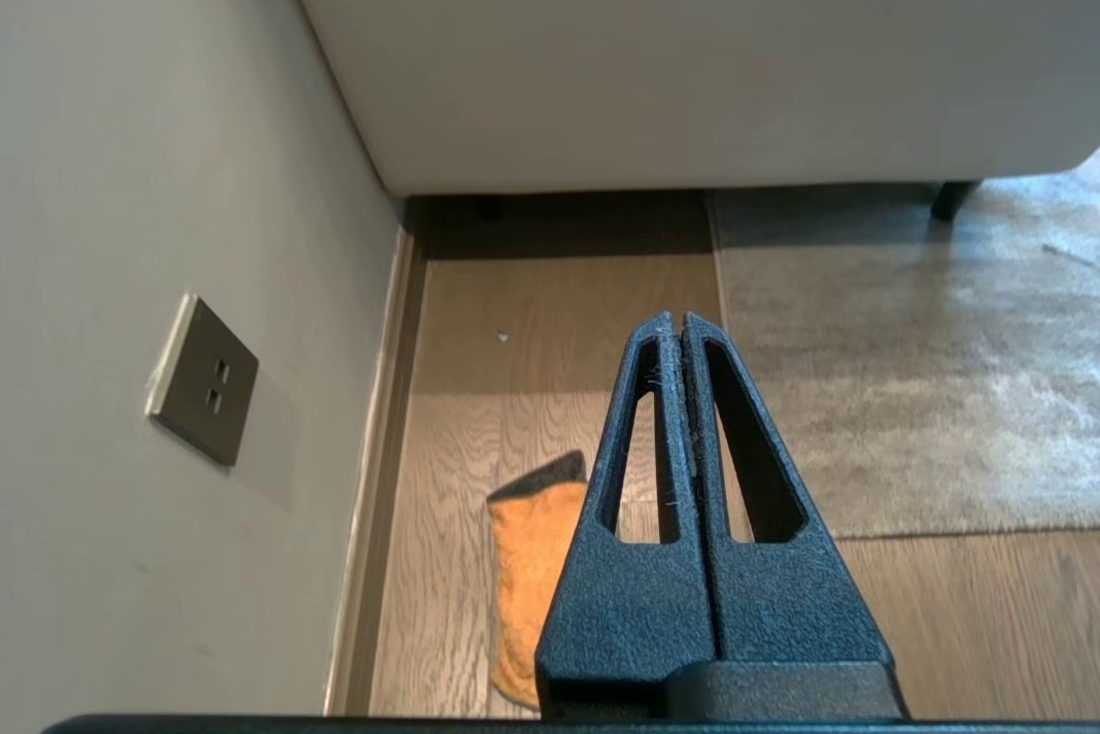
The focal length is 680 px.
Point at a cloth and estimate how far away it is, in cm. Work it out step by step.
Pixel: (531, 569)
Endpoints: (492, 685), (543, 465)
Size in pixels = √((543 − 492)² + (685 − 465)²) = 226 px
True size ≈ 23.6 cm
Depth = focal length × true size ÷ size in pixels = 680 × 23.6 ÷ 226 = 71.0 cm
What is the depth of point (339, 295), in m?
0.661
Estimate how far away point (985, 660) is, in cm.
68.7
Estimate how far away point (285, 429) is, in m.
0.548
